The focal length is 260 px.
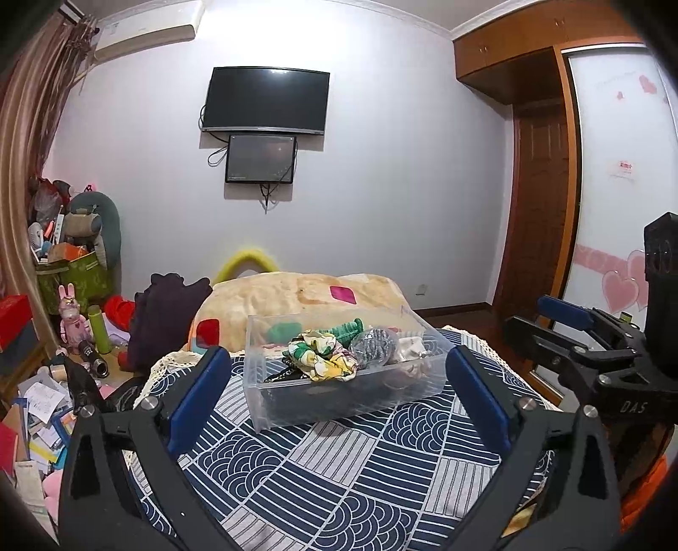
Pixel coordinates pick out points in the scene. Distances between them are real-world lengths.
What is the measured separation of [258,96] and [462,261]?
199.0cm

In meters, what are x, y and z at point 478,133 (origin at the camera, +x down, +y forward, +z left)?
(-1.202, 1.759, -1.180)

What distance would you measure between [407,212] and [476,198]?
0.73 meters

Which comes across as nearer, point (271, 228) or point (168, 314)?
point (168, 314)

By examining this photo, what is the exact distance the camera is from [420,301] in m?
2.07

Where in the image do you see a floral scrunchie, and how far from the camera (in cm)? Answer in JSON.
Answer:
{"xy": [321, 360], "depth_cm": 25.2}

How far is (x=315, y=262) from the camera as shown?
170.9 centimetres

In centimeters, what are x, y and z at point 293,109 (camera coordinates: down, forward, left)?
(-97.4, 130.4, 27.4)

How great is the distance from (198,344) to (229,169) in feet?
3.53

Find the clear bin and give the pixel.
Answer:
[339, 374]

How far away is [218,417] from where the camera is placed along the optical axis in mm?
262

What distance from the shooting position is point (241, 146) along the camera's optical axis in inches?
50.53

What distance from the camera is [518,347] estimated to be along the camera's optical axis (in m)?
0.11

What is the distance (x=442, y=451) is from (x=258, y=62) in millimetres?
1914

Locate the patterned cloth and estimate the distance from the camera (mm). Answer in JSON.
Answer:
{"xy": [339, 474], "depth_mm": 204}

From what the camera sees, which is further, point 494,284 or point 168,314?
point 494,284

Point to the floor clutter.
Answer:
(38, 407)

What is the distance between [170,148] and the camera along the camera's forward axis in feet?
3.96

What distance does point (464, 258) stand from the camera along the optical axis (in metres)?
2.08

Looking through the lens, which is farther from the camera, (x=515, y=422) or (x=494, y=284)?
(x=494, y=284)

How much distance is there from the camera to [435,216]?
6.119 ft
